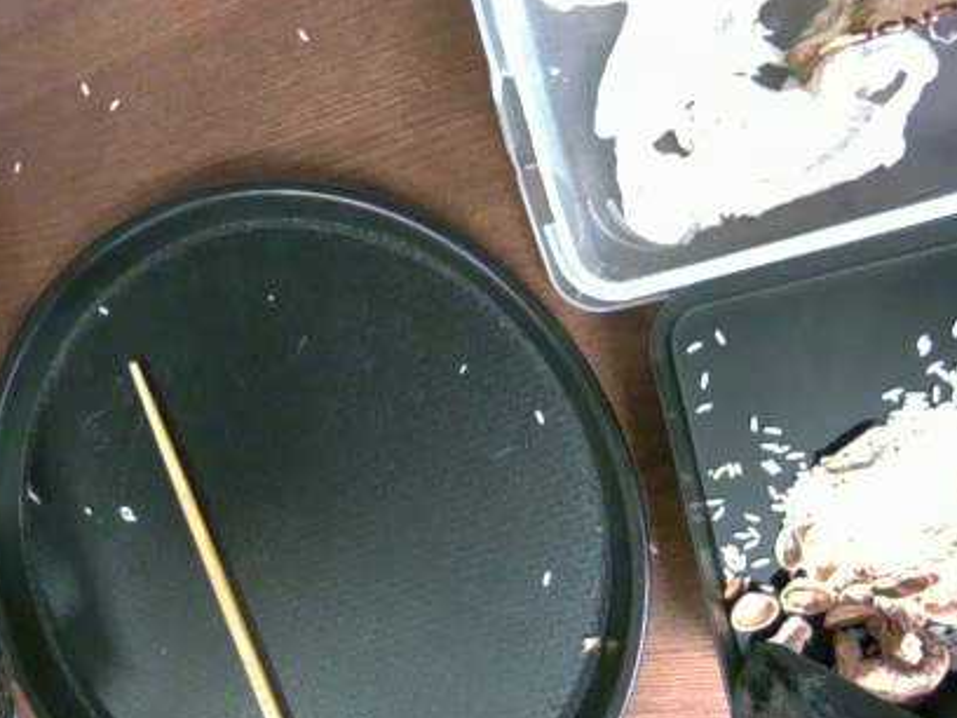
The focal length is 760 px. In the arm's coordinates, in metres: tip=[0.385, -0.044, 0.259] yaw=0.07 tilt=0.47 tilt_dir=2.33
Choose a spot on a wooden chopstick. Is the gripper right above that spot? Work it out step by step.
Wooden chopstick: at (226, 599)
Spot straight below the gripper: (551, 439)
Offset right in the image ≈ -0.166 m
Offset up in the image ≈ -0.094 m
Image right, in the arm's axes = (cos(yaw), sin(yaw)) = (cos(0.07), sin(0.07)) = (0.998, 0.070)
Image up, in the arm's axes = (-sin(yaw), cos(yaw)) = (-0.070, 0.998)
Move = offset right × image right + offset up × image up = -0.166 × (0.998, 0.070) + (-0.094) × (-0.070, 0.998) = (-0.159, -0.105) m
Goal = tip + move = (0.385, -0.044) + (-0.159, -0.105) = (0.226, -0.149) m
Length of the move = √((-0.159)² + (-0.105)²) = 0.191 m
Lined up (within 0.02 m)? 0.191 ≥ 0.02, so no
